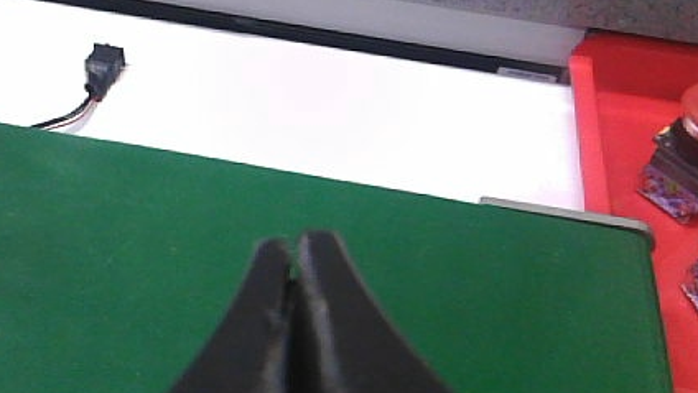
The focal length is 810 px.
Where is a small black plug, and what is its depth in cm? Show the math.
Position in the image: (106, 61)
Edges: (89, 92), (115, 46)
Size in the image = sqrt((115 - 89)^2 + (92 - 46)^2) = 53 px
Physical size: about 3.5 cm
Distance = focal length * physical size / size in the image = 810 * 3.5 / 53 = 53.5 cm
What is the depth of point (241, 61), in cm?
54.0
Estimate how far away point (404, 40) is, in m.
0.552
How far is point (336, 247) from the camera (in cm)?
10.7
